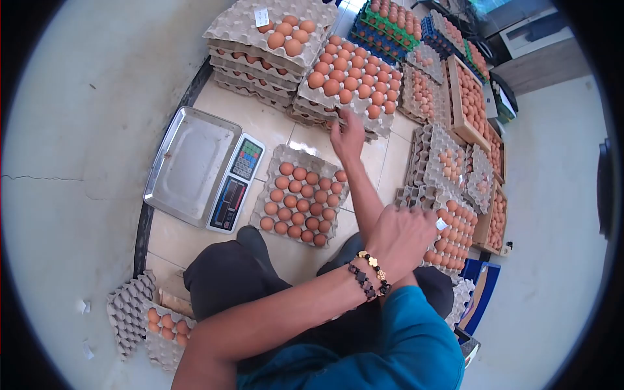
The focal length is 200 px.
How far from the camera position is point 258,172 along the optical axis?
0.661 m

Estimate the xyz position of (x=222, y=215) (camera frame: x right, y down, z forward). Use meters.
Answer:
(-0.266, 0.083, 0.580)

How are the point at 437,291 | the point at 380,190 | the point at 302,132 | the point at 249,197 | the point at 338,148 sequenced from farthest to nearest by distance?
the point at 380,190 → the point at 302,132 → the point at 249,197 → the point at 338,148 → the point at 437,291

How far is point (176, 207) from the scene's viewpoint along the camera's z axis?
0.493 meters

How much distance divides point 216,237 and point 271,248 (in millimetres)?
192

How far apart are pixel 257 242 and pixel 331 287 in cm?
45.7

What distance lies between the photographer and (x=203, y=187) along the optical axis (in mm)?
526

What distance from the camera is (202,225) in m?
0.515

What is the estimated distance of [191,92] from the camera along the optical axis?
0.551 metres

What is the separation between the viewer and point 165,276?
0.562 meters

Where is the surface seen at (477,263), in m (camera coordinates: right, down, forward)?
(0.959, 0.418, 0.761)

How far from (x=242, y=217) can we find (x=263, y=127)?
0.323 meters

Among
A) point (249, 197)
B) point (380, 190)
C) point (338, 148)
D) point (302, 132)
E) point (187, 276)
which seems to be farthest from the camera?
point (380, 190)

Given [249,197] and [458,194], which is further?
[458,194]

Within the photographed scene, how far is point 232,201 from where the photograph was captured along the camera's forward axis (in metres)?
0.601

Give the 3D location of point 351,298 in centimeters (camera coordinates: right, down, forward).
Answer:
(4.8, 12.0, 19.2)

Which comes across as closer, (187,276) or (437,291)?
(187,276)

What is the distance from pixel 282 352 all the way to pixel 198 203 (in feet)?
1.478

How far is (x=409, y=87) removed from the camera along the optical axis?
2.581 ft

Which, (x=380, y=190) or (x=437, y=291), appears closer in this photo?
(x=437, y=291)

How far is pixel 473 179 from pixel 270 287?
3.424ft

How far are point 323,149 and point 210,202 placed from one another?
1.458 feet

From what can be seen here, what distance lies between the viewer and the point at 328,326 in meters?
0.456
